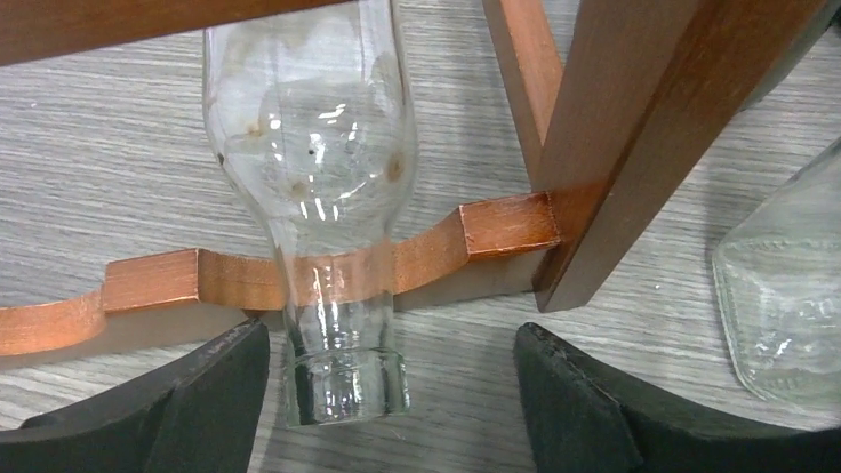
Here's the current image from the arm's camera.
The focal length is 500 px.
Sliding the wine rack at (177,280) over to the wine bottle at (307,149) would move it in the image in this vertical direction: up.
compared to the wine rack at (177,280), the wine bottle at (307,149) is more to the right in this shot.
